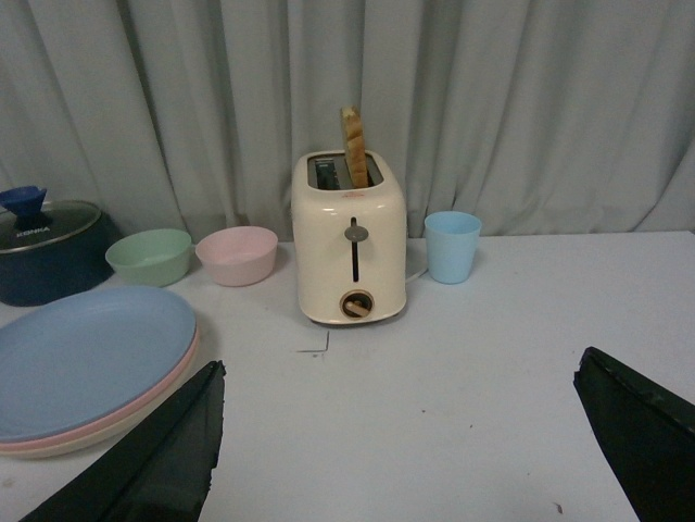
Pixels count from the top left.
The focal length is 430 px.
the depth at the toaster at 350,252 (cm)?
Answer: Approximately 46.8cm.
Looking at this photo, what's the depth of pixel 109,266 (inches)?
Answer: About 25.3in from the camera.
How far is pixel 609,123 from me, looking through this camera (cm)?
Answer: Around 61.0cm.
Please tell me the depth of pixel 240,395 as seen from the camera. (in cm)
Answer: It's roughly 43.4cm from the lens.
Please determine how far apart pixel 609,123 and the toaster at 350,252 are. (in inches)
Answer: approx 17.3in
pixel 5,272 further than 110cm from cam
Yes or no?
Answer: no
